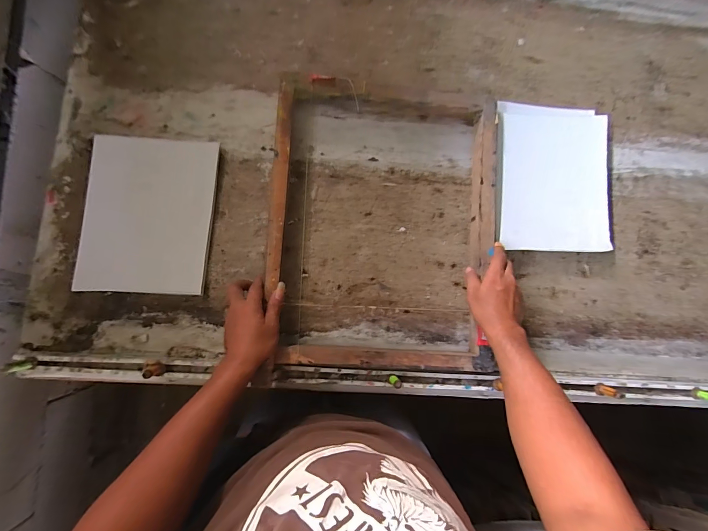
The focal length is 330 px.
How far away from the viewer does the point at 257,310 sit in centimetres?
50.0

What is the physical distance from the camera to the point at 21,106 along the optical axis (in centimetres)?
78.1

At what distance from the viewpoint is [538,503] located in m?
0.368

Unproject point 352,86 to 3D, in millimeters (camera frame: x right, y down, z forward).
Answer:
(-3, -316, 582)

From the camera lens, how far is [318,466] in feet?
1.164

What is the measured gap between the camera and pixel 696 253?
2.106 ft

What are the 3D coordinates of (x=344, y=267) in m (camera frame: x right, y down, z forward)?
(-0.017, 0.004, 0.606)

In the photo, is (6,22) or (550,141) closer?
(550,141)

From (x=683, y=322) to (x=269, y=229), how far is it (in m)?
0.801

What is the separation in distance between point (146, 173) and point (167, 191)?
44 millimetres

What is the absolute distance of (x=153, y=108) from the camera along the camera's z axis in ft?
1.946

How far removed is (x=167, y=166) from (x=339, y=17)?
0.435m

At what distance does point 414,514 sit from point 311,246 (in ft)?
1.372

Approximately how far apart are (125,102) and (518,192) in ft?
2.414

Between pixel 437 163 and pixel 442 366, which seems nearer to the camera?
pixel 442 366

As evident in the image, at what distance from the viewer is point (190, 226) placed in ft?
1.842

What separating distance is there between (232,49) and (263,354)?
0.556 m

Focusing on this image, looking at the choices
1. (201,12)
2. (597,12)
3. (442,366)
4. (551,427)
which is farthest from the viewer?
(597,12)

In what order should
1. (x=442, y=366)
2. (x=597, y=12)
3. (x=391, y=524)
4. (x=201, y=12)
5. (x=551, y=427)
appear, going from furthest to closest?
(x=597, y=12)
(x=201, y=12)
(x=442, y=366)
(x=551, y=427)
(x=391, y=524)

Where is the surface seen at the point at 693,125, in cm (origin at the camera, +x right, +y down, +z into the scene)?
(69.7, -28.8, 67.5)

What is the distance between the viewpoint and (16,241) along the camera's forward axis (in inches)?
30.89

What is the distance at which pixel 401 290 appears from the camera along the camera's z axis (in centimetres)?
61.1

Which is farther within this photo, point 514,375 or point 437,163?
point 437,163
